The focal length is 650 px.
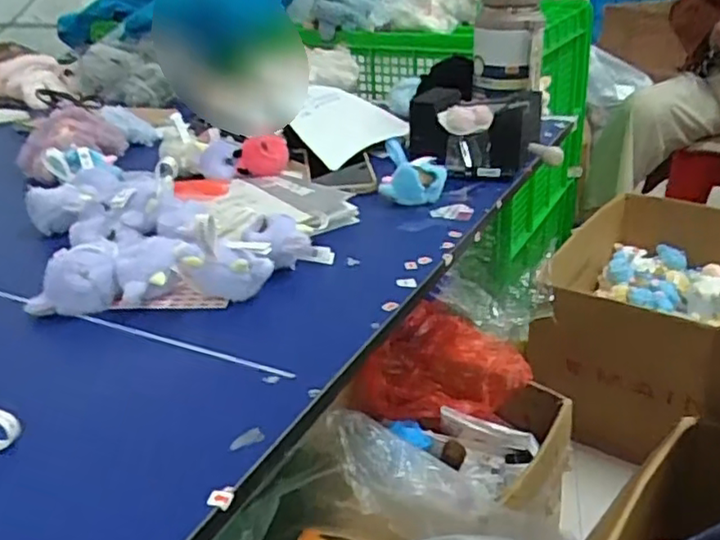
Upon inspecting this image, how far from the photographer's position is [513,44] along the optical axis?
0.893 metres

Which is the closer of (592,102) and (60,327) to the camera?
(60,327)

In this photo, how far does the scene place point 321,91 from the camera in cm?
86.7

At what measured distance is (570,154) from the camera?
1709 millimetres

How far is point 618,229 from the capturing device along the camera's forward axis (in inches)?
52.77

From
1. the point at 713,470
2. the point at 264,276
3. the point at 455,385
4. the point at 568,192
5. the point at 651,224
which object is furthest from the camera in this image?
the point at 568,192

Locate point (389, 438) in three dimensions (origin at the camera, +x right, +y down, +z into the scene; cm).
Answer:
(3.1, 17.9, 69.1)

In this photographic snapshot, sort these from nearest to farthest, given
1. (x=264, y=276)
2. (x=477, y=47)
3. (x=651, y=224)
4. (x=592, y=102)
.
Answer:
(x=264, y=276), (x=477, y=47), (x=651, y=224), (x=592, y=102)

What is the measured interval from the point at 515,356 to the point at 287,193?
1.438 feet

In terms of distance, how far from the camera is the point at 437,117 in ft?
2.673

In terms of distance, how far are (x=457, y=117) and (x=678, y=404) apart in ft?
1.980

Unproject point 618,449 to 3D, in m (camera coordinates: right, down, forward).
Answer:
(0.430, 0.299, 1.059)

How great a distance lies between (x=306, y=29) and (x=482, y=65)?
42.2cm

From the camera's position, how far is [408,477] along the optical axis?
0.690 m

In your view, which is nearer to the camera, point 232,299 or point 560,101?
point 232,299

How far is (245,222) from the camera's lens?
62.7 cm

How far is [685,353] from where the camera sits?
98.6cm

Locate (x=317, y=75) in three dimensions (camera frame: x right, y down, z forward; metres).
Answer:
(-0.065, -0.301, 1.016)

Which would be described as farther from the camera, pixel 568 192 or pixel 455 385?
pixel 568 192

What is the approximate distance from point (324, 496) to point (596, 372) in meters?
0.512

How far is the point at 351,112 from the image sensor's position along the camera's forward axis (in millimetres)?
873

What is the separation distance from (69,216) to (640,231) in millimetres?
1110

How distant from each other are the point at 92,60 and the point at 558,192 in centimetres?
101.4
